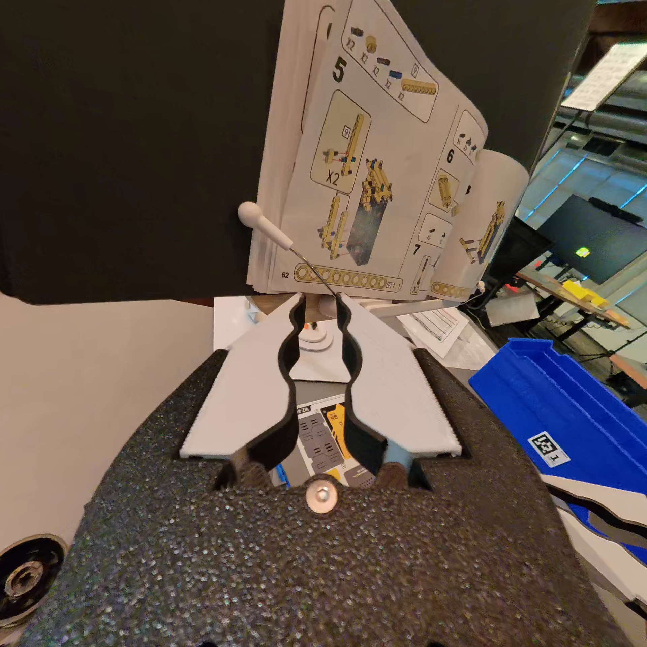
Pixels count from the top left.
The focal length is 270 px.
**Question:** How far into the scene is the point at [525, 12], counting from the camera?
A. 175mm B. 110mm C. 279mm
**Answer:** A

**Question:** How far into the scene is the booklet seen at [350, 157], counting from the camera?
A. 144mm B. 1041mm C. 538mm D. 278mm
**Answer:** A

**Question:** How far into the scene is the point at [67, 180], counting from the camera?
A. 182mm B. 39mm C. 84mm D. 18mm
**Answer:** C

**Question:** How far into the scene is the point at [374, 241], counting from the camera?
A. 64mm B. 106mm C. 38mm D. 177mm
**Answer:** D

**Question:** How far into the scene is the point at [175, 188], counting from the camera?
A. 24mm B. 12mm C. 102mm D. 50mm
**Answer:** C

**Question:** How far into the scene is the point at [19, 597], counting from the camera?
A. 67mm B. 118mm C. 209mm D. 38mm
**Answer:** B

